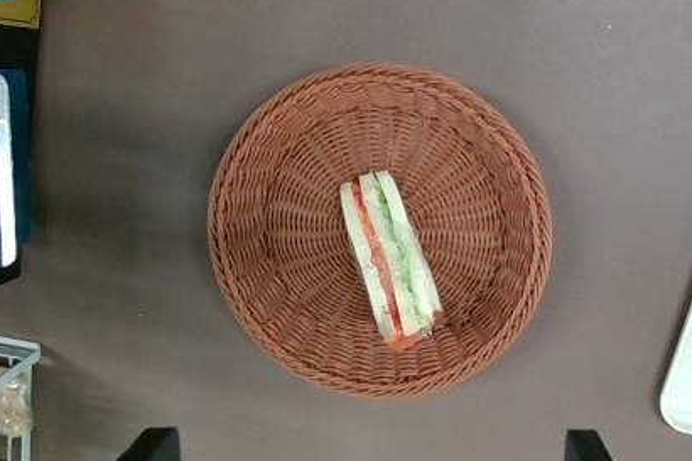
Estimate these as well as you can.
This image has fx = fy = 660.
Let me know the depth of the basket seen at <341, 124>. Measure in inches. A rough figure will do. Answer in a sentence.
In this image, the depth of the basket seen at <341, 124> is roughly 23 inches.
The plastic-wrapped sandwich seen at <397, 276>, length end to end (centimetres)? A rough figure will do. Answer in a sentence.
In the real world, the longest dimension of the plastic-wrapped sandwich seen at <397, 276> is about 15 centimetres.
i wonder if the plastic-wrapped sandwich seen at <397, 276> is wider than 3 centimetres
yes
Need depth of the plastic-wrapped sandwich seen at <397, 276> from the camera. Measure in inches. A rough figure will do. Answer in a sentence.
Seen from the camera, the plastic-wrapped sandwich seen at <397, 276> lies at a depth of 20 inches.
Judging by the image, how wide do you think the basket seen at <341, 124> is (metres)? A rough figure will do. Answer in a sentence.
The breadth of the basket seen at <341, 124> is about 0.29 metres.
